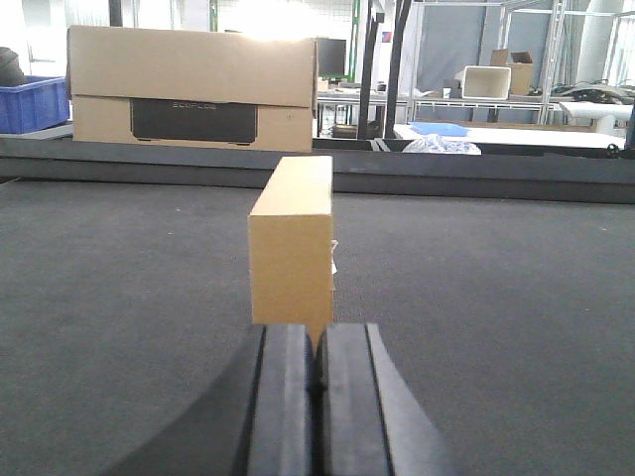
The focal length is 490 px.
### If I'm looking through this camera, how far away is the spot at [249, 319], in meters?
0.482 meters

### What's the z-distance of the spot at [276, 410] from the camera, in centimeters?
8.3 centimeters

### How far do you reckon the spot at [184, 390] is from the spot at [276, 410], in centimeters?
32.4 centimeters

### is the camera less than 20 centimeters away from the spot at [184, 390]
no

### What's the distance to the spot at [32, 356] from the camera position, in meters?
0.414 meters

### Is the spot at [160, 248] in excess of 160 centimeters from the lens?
no

